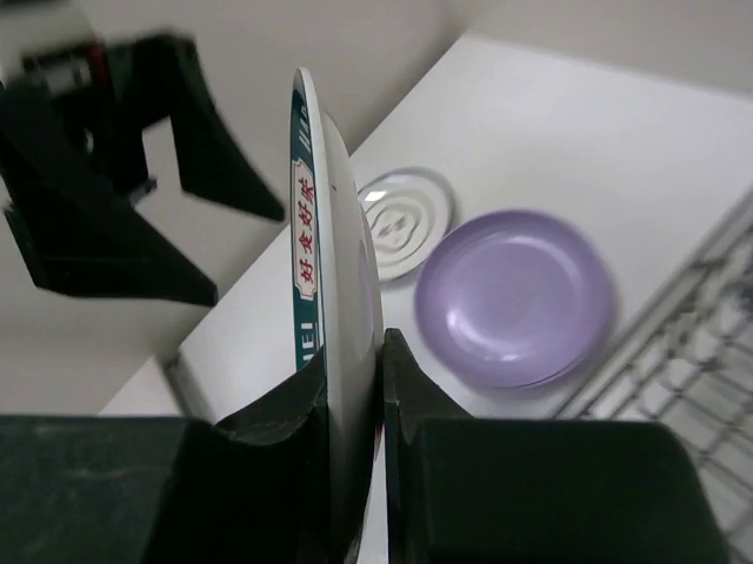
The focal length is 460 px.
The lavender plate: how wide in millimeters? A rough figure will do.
About 195 millimeters.
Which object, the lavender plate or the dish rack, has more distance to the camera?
The lavender plate.
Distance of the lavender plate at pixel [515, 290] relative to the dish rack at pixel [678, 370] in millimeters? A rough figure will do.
About 166 millimeters.
